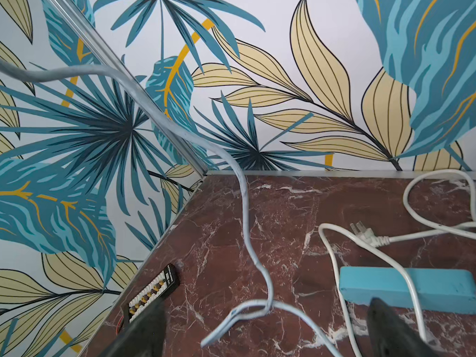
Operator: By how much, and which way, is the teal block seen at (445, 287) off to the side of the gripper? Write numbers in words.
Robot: Right by twenty-two centimetres.
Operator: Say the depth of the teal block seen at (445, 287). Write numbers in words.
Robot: Twenty-eight centimetres.
